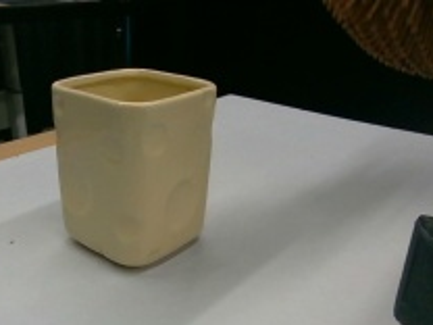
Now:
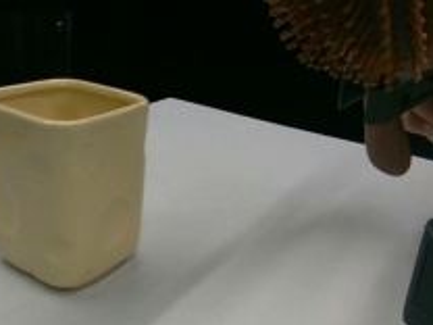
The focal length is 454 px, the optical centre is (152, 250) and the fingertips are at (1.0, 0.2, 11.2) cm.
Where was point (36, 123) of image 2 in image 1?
[110, 105]
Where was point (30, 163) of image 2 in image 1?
[104, 144]
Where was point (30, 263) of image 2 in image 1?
[99, 243]
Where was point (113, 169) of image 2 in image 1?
[181, 151]
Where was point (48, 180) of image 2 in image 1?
[120, 161]
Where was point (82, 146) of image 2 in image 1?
[152, 127]
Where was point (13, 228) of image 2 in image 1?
[84, 209]
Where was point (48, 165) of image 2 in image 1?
[120, 146]
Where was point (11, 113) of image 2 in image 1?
[87, 97]
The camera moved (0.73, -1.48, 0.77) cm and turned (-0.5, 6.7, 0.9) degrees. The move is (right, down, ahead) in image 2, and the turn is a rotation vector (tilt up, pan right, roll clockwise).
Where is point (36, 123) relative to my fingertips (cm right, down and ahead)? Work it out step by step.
Match in image 1: (110, 105)
Lens distortion: small
Without the rotation = (110, 105) rotated by (0.5, -6.7, -0.9) degrees = (53, 99)
Shift in y = 99 - 123 = -24 px
Pixels from centre = 99 - 250 = -151 px
Depth = (focal length * move down - pixels from centre * move ahead) / shift = (454 * (-1.48) - (-151) * 0.77) / (-24) = (-671.92 - (-116.27)) / (-24) = -555.65 / (-24) = 23.2 cm
Right of the camera = (x - centre x) * depth / focal length = (36 - 152) * 23.2 / 454 = -5.9 cm
Down from the camera = (y - centre y) * depth / focal length = (123 - 250) * 23.2 / 454 = -6.5 cm
From the fingertips = (right, down, depth) - fingertips = (-5.9, -6.5, 23.2) - (1.0, 0.2, 11.2) = (-6.9, -6.7, 12.0) cm
Would closing now pinch that exact spot? no
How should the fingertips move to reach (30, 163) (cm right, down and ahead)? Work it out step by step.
Match in image 1: (104, 144)
Lens distortion: small
Without the rotation = (104, 144) rotated by (0.5, -6.7, -0.9) degrees = (47, 139)
Shift in y = 139 - 163 = -24 px
Pixels from centre = 139 - 250 = -111 px
Depth = (focal length * move down - pixels from centre * move ahead) / shift = (454 * (-1.48) - (-111) * 0.77) / (-24) = (-671.92 - (-85.47)) / (-24) = -586.45 / (-24) = 24.4 cm
Right of the camera = (x - centre x) * depth / focal length = (30 - 152) * 24.4 / 454 = -6.6 cm
Down from the camera = (y - centre y) * depth / focal length = (163 - 250) * 24.4 / 454 = -4.7 cm
From the fingertips = (right, down, depth) - fingertips = (-6.6, -4.7, 24.4) - (1.0, 0.2, 11.2) = (-7.6, -4.9, 13.2) cm
Would closing now pinch that exact spot? no
